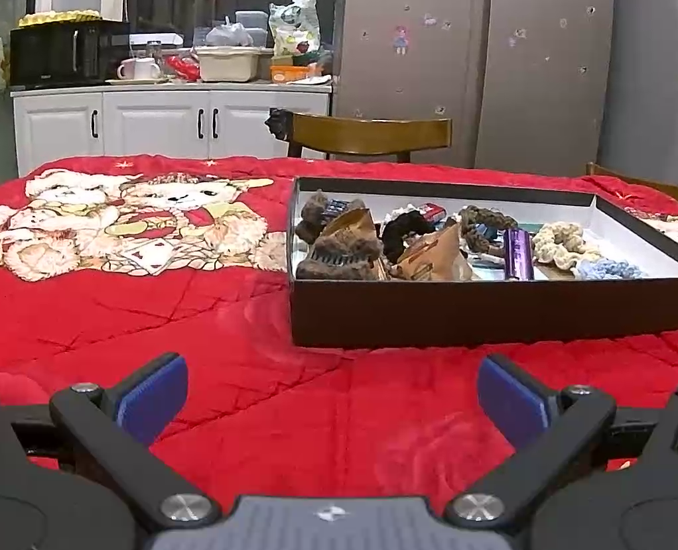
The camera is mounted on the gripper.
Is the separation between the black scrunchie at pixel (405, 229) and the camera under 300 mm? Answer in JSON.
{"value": false}
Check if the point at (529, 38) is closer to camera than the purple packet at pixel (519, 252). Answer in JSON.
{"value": false}
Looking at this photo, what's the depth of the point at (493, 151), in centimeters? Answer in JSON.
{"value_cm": 152.4}
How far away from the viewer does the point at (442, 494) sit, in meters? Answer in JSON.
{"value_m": 0.180}
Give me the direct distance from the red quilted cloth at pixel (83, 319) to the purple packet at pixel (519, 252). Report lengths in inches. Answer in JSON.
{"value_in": 11.7}
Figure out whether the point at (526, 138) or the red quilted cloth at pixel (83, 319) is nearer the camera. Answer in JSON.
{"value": "red quilted cloth at pixel (83, 319)"}
